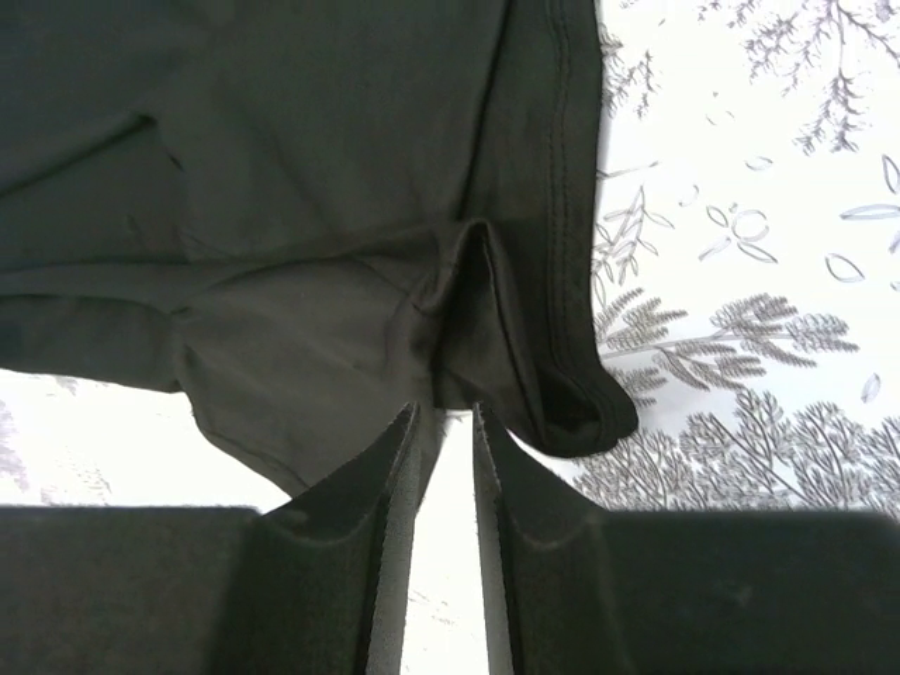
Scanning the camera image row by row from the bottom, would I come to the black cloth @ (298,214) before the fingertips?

No.

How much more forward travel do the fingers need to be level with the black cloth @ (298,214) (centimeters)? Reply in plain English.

The remaining forward travel before the fingers are even with the black cloth @ (298,214) is 10.5 centimeters.

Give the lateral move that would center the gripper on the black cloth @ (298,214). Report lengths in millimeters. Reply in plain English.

Lining my fingers up with the black cloth @ (298,214) takes a sideways move of 62 millimeters to the left.

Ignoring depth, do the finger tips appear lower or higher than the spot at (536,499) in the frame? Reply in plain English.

In the frame, the finger tips appear higher than the spot at (536,499).

